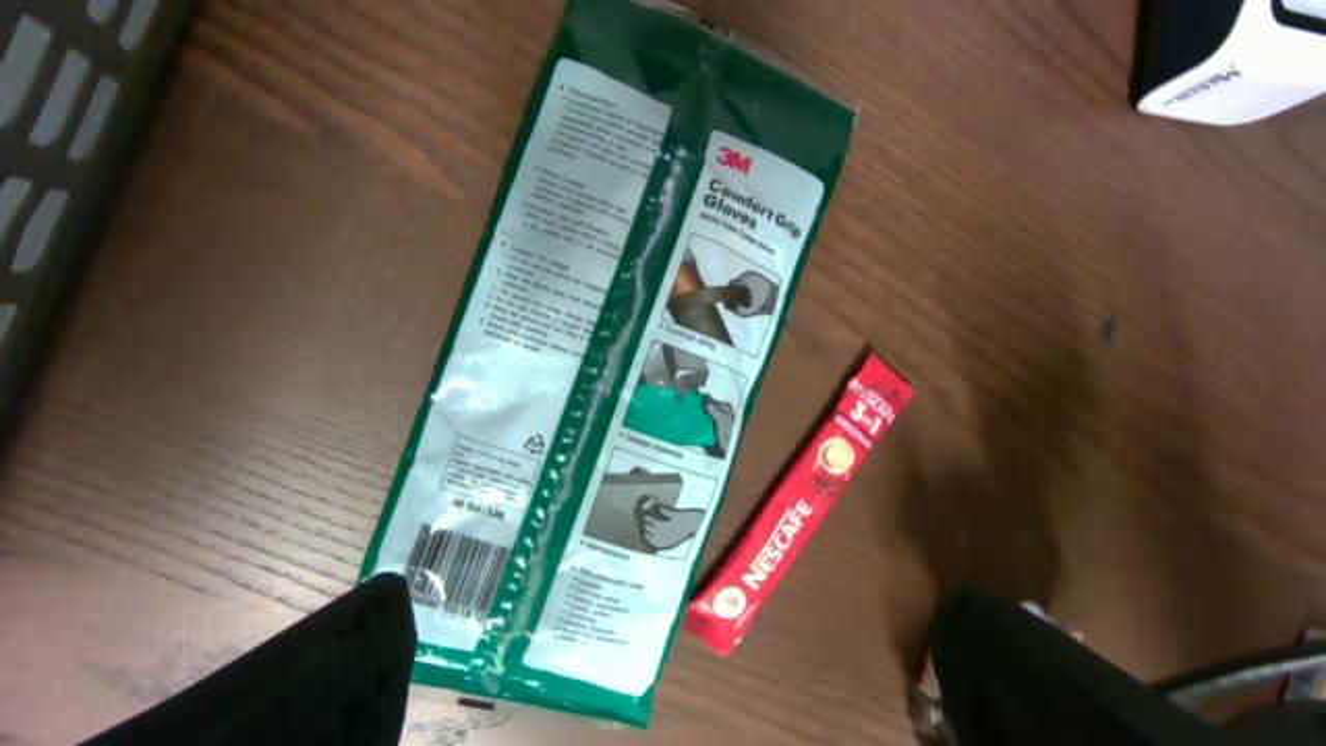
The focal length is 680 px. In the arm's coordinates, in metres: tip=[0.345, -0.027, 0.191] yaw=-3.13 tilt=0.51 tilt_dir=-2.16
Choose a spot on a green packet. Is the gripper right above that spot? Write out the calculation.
Green packet: at (678, 154)
Spot straight below the gripper: (526, 436)
Error right in the picture ~ 0.061 m
Error up in the picture ~ 0.117 m
Picture right, in the arm's axes = (cos(yaw), sin(yaw)) = (cos(-3.13), sin(-3.13)) = (-1.000, -0.012)
Picture up, in the arm's axes = (-sin(yaw), cos(yaw)) = (0.012, -1.000)
Move = error right * picture right + error up * picture up = 0.061 * (-1.000, -0.012) + 0.117 * (0.012, -1.000) = (-0.060, -0.118) m
Target = tip + move = (0.345, -0.027) + (-0.060, -0.118) = (0.285, -0.145) m
Distance to move = sqrt((-0.060)**2 + (-0.118)**2) = 0.132 m
Lined up (within 0.02 m)? 0.132 >= 0.02, so no
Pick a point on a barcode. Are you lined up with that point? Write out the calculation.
Barcode: at (452, 566)
Spot straight below the gripper: (526, 436)
Error right in the picture ~ -0.030 m
Error up in the picture ~ -0.052 m
Picture right, in the arm's axes = (cos(yaw), sin(yaw)) = (cos(-3.13), sin(-3.13)) = (-1.000, -0.012)
Picture up, in the arm's axes = (-sin(yaw), cos(yaw)) = (0.012, -1.000)
Move = error right * picture right + error up * picture up = -0.030 * (-1.000, -0.012) + (-0.052) * (0.012, -1.000) = (0.029, 0.052) m
Target = tip + move = (0.345, -0.027) + (0.029, 0.052) = (0.374, 0.025) m
Distance to move = sqrt(0.029**2 + 0.052**2) = 0.060 m
Lined up (within 0.02 m)? 0.060 >= 0.02, so no
